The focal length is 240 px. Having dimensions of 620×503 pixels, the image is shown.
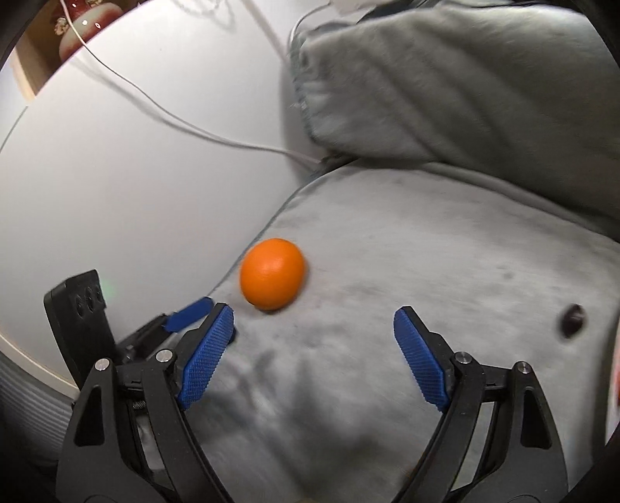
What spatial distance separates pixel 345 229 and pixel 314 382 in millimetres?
168

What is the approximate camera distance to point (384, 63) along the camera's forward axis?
186 millimetres

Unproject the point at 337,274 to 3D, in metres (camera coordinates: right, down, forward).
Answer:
(0.026, 0.031, 0.239)

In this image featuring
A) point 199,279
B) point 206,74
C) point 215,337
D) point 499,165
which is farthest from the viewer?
point 199,279

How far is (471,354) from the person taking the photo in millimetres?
133

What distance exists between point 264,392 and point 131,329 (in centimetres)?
22.8

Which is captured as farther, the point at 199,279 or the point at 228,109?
the point at 199,279

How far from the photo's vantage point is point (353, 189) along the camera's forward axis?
0.307 m

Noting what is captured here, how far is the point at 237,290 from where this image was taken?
0.290m

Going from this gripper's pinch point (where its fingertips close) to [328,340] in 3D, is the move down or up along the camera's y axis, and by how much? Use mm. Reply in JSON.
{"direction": "down", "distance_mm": 48}

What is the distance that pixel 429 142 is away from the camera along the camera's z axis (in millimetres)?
234

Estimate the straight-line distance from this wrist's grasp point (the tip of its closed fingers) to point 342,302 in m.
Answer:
0.093

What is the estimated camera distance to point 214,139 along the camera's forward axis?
268 mm

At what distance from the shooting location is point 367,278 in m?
0.220

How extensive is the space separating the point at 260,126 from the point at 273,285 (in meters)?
0.222

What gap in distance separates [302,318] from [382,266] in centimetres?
9.2

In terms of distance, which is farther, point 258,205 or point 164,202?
point 258,205

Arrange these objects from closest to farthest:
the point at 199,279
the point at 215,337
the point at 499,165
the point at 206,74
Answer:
1. the point at 215,337
2. the point at 499,165
3. the point at 206,74
4. the point at 199,279

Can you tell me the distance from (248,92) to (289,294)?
0.875 ft

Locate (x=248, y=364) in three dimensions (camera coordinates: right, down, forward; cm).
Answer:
(-6.4, 12.2, 21.4)

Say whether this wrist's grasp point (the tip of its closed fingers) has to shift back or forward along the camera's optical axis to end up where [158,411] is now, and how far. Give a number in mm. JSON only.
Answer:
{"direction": "back", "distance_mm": 85}

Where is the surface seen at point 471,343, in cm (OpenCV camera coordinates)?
(11.9, 7.4, 13.8)

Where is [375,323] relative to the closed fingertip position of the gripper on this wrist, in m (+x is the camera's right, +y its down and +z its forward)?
(0.053, 0.030, 0.059)

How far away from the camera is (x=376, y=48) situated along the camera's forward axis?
17.7cm

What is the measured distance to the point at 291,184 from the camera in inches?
14.42

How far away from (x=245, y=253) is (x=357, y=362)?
0.748ft
